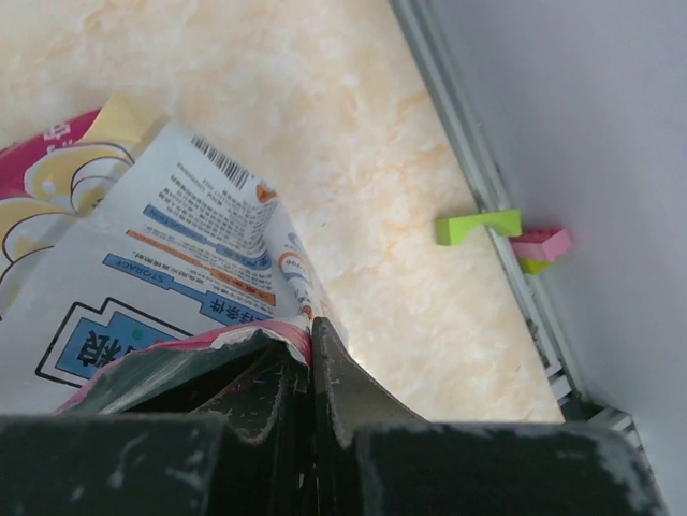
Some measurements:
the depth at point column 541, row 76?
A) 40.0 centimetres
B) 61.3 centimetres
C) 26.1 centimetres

A

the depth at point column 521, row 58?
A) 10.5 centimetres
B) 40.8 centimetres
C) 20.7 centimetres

B

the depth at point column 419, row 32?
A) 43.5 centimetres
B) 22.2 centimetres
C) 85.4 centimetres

A

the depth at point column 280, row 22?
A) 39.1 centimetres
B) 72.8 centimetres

A

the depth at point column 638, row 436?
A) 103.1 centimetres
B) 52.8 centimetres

B

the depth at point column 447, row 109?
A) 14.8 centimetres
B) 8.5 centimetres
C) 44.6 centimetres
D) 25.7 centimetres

C

